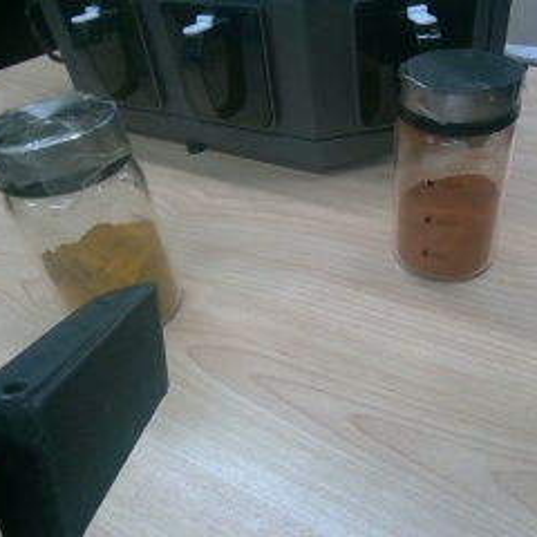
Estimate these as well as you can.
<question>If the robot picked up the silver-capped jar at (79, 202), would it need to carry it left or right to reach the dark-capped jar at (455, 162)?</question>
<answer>right</answer>
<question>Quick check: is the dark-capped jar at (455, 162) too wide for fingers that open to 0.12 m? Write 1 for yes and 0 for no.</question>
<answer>0</answer>
